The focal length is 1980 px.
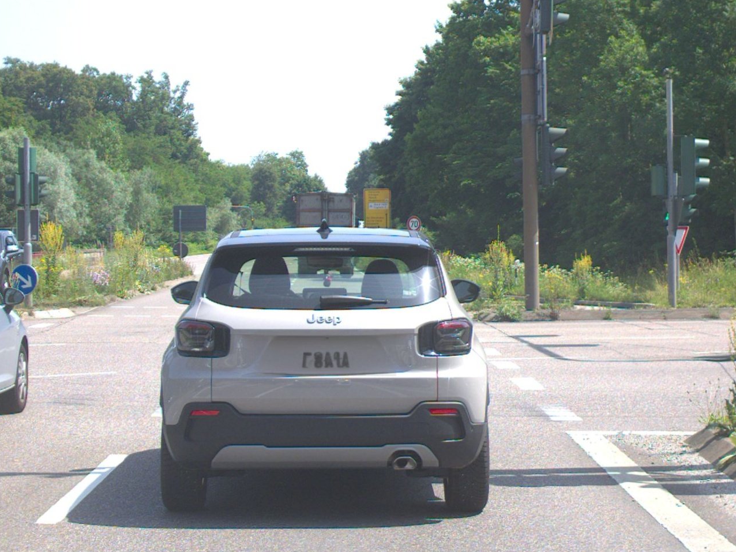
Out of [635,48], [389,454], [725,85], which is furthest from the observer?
[635,48]

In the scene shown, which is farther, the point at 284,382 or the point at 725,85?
the point at 725,85

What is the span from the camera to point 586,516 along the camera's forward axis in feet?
35.5

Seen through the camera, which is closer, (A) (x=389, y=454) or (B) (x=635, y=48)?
(A) (x=389, y=454)

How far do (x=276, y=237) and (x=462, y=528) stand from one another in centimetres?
181

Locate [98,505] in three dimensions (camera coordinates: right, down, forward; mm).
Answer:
(-1499, 1272, 11039)

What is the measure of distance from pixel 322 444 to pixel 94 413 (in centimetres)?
707

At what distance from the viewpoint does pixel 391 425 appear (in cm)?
985

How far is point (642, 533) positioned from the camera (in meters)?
10.3

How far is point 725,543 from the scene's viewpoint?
9821 millimetres

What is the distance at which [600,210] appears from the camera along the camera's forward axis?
66240 millimetres

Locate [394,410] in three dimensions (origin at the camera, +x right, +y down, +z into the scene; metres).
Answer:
(0.13, 0.67, 9.83)

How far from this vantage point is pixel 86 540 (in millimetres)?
9852

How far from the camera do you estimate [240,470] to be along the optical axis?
9.83 m

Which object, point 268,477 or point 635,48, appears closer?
point 268,477

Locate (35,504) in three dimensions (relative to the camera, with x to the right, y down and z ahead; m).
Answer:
(-1.85, 1.26, 10.99)

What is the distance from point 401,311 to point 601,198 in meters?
56.6

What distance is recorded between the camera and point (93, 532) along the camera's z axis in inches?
397

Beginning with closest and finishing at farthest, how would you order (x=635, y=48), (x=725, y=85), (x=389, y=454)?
1. (x=389, y=454)
2. (x=725, y=85)
3. (x=635, y=48)

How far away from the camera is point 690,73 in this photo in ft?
209

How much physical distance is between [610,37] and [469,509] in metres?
58.2

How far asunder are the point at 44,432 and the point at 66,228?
28855 millimetres

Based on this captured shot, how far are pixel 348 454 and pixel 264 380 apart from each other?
0.56m
